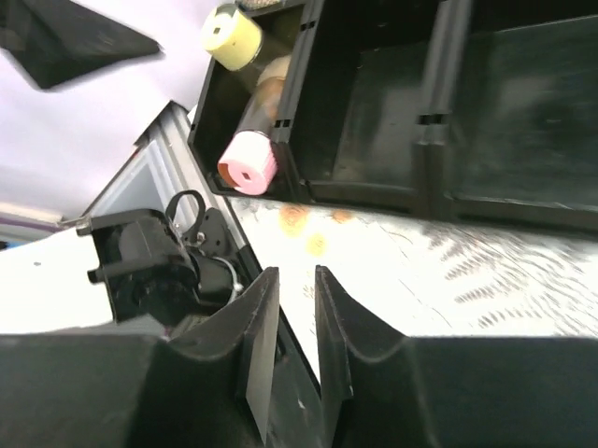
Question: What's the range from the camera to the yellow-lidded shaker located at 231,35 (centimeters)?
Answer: 31.5 cm.

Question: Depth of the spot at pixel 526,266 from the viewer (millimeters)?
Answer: 250 mm.

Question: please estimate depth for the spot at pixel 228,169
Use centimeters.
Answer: 31.1 cm.

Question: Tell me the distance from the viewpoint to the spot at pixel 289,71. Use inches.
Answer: 12.1 in.

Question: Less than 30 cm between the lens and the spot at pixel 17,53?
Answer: Yep.

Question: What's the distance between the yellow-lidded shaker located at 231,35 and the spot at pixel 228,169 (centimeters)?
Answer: 11.7 cm.

